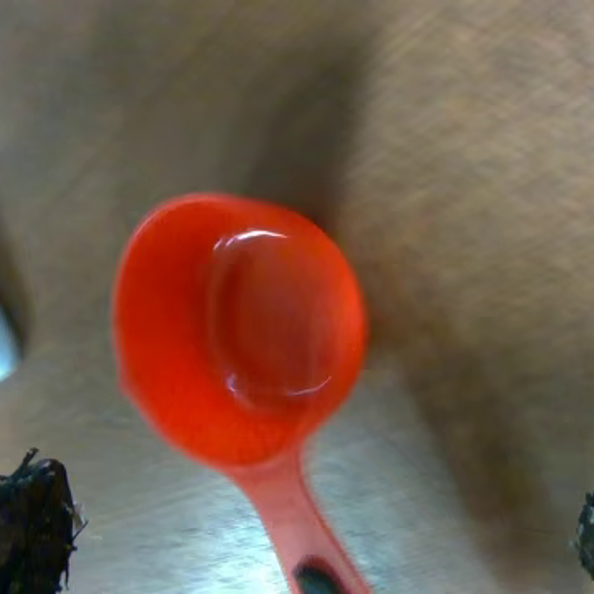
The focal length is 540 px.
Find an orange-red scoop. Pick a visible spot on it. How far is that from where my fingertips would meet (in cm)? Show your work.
Where the fingertips would meet: pixel (334, 492), depth: about 9.5 cm
Orange-red scoop: pixel (238, 314), depth: about 13.4 cm
Forward = object depth - fingertip depth = 13.4 - 9.5 = 3.9 cm
Right of the fingertips: about -2.4 cm
Down from the fingertips: about -3.0 cm
Total distance = sqrt(forward^2 + right^2 + down^2) = sqrt(3.9^2 + (-2.4)^2 + (-3.0)^2) = 5.5 cm
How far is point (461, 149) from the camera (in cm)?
11.1
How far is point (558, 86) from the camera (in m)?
0.10
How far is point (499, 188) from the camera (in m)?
0.11
